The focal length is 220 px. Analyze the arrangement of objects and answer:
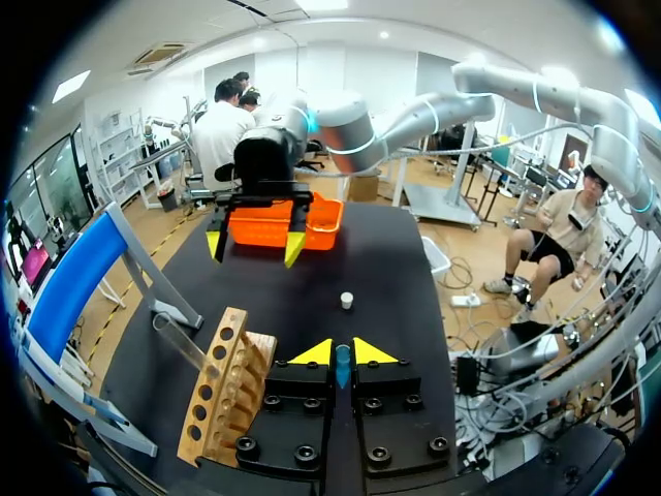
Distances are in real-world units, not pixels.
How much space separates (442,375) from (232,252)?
53.6 cm

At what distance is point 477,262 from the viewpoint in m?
1.66

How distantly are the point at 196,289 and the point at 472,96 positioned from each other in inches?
30.33

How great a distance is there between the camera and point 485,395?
2.471 ft

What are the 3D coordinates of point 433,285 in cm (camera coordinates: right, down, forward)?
(20.4, 6.0, 45.7)

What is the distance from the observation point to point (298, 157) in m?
0.33

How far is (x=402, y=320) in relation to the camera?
0.39m

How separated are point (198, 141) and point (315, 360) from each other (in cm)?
165.3

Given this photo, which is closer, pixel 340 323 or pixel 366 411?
pixel 366 411

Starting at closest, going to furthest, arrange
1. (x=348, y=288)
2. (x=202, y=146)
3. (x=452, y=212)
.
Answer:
(x=348, y=288), (x=202, y=146), (x=452, y=212)

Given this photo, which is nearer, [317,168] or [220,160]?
[220,160]

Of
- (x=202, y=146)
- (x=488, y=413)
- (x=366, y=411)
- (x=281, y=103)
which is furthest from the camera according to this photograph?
(x=202, y=146)

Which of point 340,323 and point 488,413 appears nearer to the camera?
point 340,323

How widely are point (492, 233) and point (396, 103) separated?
3.76 metres

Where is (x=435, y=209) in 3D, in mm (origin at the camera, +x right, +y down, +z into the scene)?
(973, -513, 2090)

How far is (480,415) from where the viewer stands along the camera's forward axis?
68.5 centimetres

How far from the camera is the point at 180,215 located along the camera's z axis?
82.93 inches

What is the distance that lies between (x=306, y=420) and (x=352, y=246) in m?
0.50

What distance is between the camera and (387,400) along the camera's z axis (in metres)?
0.06

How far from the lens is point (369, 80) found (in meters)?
3.58

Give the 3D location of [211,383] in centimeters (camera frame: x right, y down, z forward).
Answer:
(-16.3, 15.6, 20.6)

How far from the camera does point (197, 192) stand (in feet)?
7.22

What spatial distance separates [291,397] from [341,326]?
0.32m
